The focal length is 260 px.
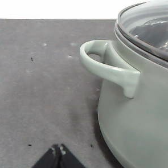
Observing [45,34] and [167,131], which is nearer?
[167,131]

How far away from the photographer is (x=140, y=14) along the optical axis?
0.32 meters

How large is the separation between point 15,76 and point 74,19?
0.39 m

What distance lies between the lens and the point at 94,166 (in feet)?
0.91

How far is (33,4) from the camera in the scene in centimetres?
73.5

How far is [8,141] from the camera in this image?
299mm

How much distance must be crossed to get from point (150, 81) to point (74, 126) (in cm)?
15.6

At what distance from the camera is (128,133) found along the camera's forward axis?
0.770ft

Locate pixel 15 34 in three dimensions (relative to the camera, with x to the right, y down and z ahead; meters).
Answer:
(-0.165, -0.118, 0.616)

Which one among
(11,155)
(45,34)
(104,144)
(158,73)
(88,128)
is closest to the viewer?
(158,73)

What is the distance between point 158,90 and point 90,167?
12.4 centimetres

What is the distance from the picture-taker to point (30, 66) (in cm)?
47.3

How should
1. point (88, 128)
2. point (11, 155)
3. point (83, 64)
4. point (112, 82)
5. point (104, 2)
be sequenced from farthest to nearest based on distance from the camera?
point (104, 2)
point (88, 128)
point (11, 155)
point (112, 82)
point (83, 64)

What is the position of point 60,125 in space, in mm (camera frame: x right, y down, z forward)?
(-30, 54, 333)

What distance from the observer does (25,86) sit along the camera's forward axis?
1.346ft

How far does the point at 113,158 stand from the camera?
29.1cm

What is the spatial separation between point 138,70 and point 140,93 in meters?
0.02

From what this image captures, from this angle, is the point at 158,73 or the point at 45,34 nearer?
the point at 158,73

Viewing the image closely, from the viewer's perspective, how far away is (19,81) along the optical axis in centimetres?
42.6

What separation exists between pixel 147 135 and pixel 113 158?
0.09 meters

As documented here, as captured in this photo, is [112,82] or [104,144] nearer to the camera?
[112,82]

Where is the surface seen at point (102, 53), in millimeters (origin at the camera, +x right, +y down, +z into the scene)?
(18, -31, 268)

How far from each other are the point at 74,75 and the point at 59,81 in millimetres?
33
